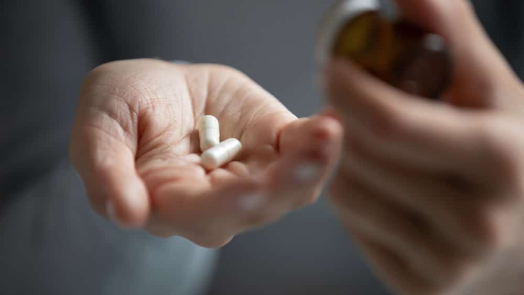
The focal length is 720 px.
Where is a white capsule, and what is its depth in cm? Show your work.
Pixel: (221, 153)
Edges: (202, 164), (240, 143)
Span in the image = √((240 − 202)² + (164 − 143)²) = 43 px
Actual span ≈ 2.0 cm
Depth = focal length × actual span ÷ span in the image = 720 × 2.0 ÷ 43 = 33.5 cm
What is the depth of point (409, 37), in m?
0.248
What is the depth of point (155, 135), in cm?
34.3
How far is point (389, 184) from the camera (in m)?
0.244
